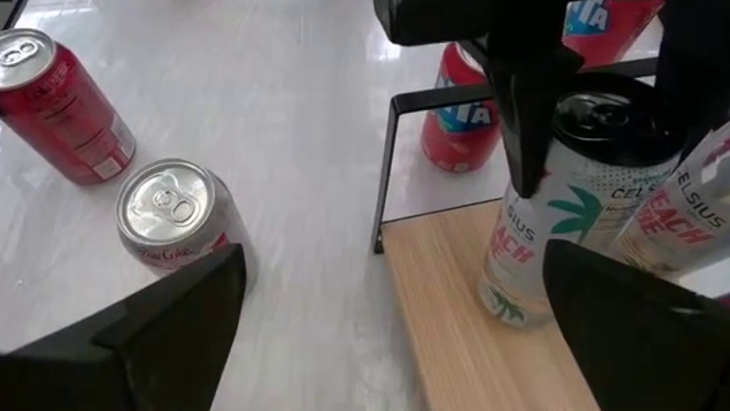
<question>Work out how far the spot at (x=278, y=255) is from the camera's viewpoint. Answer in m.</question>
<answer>Approx. 0.360 m.</answer>
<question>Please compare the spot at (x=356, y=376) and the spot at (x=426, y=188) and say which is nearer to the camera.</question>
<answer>The spot at (x=356, y=376).</answer>
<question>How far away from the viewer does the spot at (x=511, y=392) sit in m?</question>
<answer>Approx. 0.282 m.</answer>
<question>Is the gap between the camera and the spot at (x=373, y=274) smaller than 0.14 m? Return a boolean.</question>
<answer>False</answer>
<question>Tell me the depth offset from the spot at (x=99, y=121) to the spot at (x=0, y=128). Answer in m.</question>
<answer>Approx. 0.072 m.</answer>
